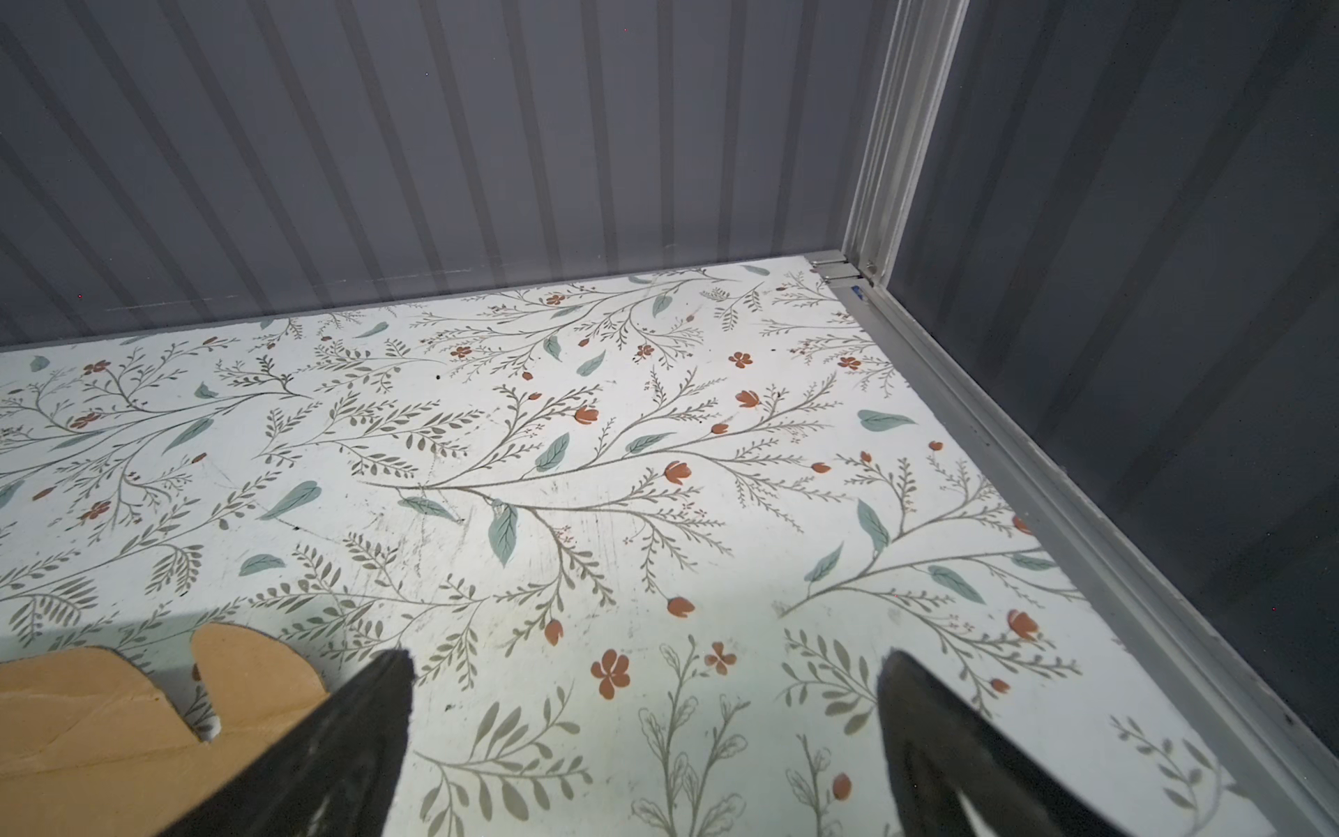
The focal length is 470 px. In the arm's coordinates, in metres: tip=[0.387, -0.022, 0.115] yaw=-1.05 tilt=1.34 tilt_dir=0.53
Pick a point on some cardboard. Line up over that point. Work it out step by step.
Cardboard: at (104, 762)
Where the gripper would land: (651, 815)
Gap right in the image ≈ -0.212 m
Gap up in the image ≈ 0.018 m
Image right, in the arm's axes = (cos(yaw), sin(yaw)) = (cos(-1.05), sin(-1.05)) = (0.498, -0.867)
Image up, in the arm's axes = (-sin(yaw), cos(yaw)) = (0.867, 0.498)
Move = gap right * image right + gap up * image up = -0.212 * (0.498, -0.867) + 0.018 * (0.867, 0.498) = (-0.090, 0.193) m
Goal = tip + move = (0.387, -0.022) + (-0.090, 0.193) = (0.297, 0.171) m
Distance to move = sqrt((-0.090)^2 + 0.193^2) = 0.213 m
Lined up before the move (within 0.02 m)? 0.213 >= 0.02, so no
